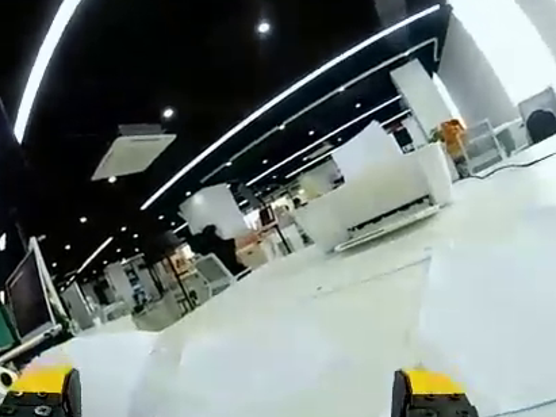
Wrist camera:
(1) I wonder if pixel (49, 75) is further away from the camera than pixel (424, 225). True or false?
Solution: True.
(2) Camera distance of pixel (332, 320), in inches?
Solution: 12.8 inches.
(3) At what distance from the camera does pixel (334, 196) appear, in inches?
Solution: 27.4 inches.
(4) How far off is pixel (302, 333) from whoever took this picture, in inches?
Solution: 12.8 inches.
